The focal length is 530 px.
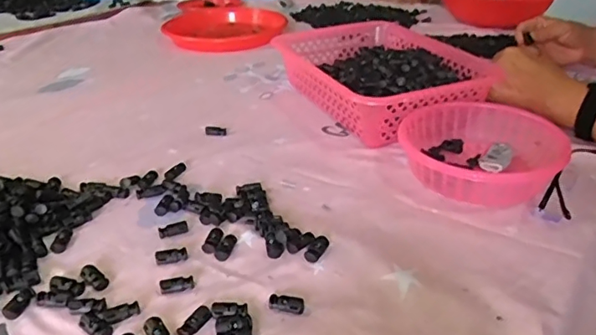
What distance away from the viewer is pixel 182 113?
737mm

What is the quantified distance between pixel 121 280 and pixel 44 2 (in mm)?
1098

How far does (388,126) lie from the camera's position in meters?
0.616

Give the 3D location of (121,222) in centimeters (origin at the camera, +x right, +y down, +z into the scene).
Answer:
(-17.3, 5.4, 51.5)

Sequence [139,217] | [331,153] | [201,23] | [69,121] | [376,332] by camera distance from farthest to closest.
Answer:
[201,23] > [69,121] > [331,153] > [139,217] > [376,332]

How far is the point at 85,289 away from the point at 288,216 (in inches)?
7.55

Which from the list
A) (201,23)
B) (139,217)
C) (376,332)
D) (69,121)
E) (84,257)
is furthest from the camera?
(201,23)

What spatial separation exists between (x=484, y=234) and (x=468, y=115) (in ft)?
0.617

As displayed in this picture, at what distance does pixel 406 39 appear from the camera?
31.57 inches

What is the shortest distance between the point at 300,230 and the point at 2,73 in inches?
25.79

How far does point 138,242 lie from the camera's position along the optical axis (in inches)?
19.12

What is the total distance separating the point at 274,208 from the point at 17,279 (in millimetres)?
234

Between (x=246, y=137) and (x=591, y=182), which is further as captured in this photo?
(x=246, y=137)

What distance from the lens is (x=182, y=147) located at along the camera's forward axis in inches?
25.20

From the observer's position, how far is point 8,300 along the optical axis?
0.420 meters

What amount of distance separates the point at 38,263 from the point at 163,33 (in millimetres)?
635

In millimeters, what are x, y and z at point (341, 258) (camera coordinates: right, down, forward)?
(38, 79, 455)

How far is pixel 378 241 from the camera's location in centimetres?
47.2

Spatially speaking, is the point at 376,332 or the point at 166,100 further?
the point at 166,100

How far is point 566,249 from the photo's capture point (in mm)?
462

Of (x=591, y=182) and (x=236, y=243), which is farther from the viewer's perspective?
(x=591, y=182)

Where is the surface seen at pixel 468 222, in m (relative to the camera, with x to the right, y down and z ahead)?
(0.163, 0.053, 0.505)

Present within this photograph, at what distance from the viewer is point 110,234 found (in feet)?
1.640
